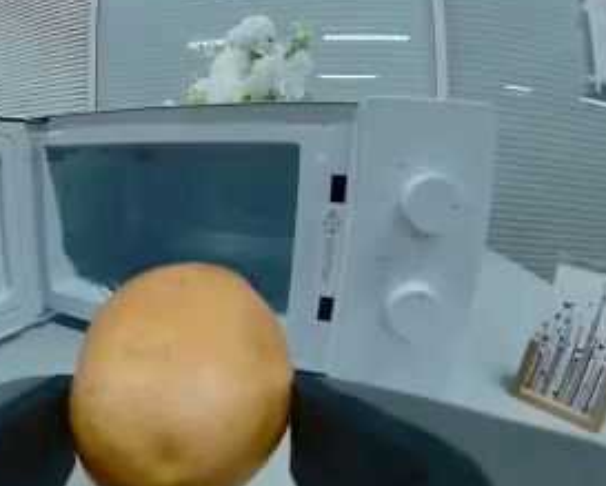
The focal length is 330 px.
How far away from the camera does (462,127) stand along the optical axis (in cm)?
22.9

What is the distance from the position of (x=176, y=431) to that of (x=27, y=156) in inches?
13.82

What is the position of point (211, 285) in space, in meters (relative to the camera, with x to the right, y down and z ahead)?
(-0.026, 0.013, 0.096)

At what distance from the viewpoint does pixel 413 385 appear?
27.8 cm

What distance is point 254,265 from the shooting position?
510mm

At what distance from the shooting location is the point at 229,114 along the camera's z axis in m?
0.265

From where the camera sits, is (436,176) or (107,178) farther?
(107,178)

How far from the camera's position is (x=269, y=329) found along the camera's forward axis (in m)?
0.098

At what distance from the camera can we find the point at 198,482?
6.8 centimetres

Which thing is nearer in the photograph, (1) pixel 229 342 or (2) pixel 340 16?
(1) pixel 229 342

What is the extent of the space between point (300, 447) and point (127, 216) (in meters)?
0.507

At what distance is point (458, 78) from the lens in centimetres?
89.2

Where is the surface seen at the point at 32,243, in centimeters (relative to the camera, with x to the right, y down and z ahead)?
(-29.2, 0.5, 28.8)

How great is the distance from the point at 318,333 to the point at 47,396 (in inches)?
10.09

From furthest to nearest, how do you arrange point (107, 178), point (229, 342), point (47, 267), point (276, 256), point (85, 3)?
1. point (85, 3)
2. point (276, 256)
3. point (107, 178)
4. point (47, 267)
5. point (229, 342)

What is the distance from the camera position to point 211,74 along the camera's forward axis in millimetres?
342

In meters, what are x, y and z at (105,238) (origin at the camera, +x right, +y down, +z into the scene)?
(-0.288, -0.003, 0.436)

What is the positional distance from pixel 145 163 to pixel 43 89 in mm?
867

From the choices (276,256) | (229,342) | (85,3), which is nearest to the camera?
(229,342)

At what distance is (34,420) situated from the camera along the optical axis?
0.055 meters

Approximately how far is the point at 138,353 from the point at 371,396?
0.185 ft

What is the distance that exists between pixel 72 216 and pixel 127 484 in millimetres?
389

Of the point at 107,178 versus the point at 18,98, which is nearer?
the point at 107,178
